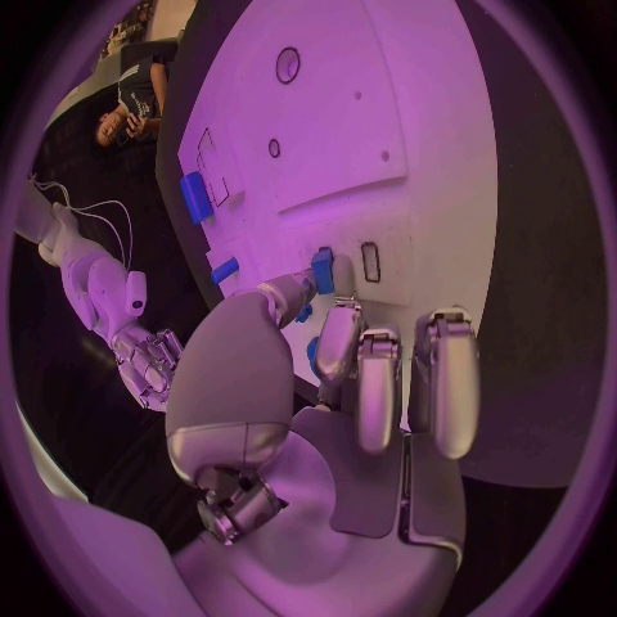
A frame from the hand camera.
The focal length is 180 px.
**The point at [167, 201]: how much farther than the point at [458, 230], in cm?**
roughly 28 centimeters

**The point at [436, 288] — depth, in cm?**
roughly 10 centimeters

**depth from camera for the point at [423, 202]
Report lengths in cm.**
roughly 8 centimeters

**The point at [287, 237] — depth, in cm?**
roughly 16 centimeters

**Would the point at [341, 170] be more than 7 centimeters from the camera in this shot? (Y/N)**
Y

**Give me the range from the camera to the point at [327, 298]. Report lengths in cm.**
roughly 18 centimeters

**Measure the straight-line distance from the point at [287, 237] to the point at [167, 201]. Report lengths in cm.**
roughly 48 centimeters

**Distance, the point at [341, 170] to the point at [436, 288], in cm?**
roughly 9 centimeters

